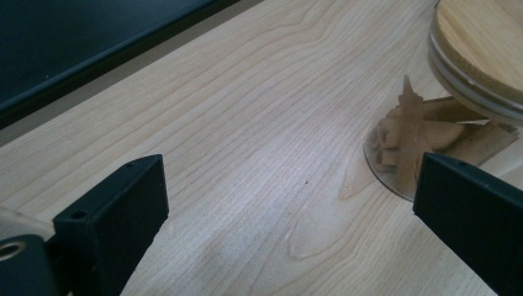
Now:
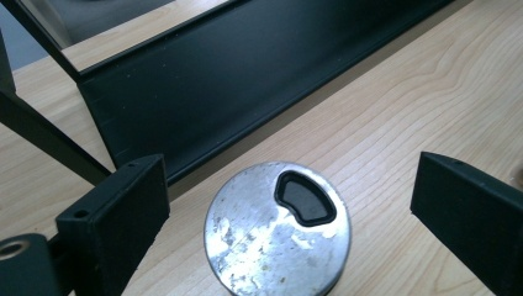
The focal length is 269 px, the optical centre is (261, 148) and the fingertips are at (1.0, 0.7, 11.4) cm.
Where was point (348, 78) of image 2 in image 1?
[197, 31]
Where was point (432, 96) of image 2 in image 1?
[293, 50]
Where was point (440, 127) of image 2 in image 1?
[296, 85]
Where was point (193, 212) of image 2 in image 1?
out of view
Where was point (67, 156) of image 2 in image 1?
out of view
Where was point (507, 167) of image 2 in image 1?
[362, 129]
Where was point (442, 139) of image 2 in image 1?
[295, 99]
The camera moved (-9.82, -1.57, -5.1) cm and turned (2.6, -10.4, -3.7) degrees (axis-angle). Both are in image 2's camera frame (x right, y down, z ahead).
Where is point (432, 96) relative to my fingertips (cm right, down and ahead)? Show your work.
Same point in image 1: (293, 50)
Lens distortion: small
With the camera's turn undone = (293, 50) rotated by (-2.6, 10.4, 3.7) degrees = (349, 64)
Parallax in x = 349 − 432 = -83 px
Pixels from centre = 349 − 261 = 88 px
Depth = (focal length × move right − pixels from centre × move ahead) ÷ parallax = (269 × (-9.82) − 88 × (-5.1)) ÷ (-83) = (-2641.58 − (-448.8)) ÷ (-83) = -2192.78 ÷ (-83) = 26.4 cm
Right of the camera = (x − centre x) × depth ÷ focal length = (432 − 261) × 26.4 ÷ 269 = 16.8 cm
Down from the camera = (y − centre y) × depth ÷ focal length = (96 − 148) × 26.4 ÷ 269 = -5.1 cm
Offset = (right, down, depth) − fingertips = (16.8, -5.1, 26.4) − (1.0, 0.7, 11.4) = (15.8, -5.8, 15.0) cm
Would the fingertips close on that exact spot? no
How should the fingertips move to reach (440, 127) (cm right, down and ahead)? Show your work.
Same point in image 1: (296, 85)
Lens distortion: small
With the camera's turn undone = (296, 85) rotated by (-2.6, 10.4, 3.7) degrees = (351, 99)
Parallax in x = 351 − 440 = -89 px
Pixels from centre = 351 − 261 = 90 px
Depth = (focal length × move right − pixels from centre × move ahead) ÷ parallax = (269 × (-9.82) − 90 × (-5.1)) ÷ (-89) = (-2641.58 − (-459)) ÷ (-89) = -2182.58 ÷ (-89) = 24.5 cm
Right of the camera ≈ 16.5 cm
Down from the camera ≈ -1.9 cm
Offset = (right, down, depth) − fingertips = (16.5, -1.9, 24.5) − (1.0, 0.7, 11.4) = (15.5, -2.6, 13.1) cm
Would the fingertips close on that exact spot? no
